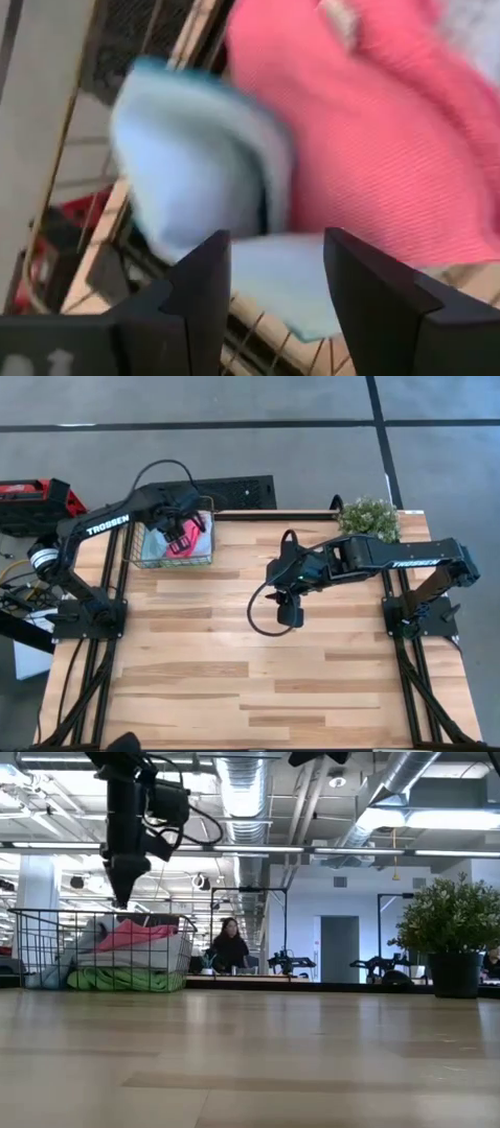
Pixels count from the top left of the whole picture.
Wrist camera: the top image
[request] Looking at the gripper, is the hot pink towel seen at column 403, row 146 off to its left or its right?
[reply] right
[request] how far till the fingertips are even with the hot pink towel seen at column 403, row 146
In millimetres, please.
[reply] 38 mm
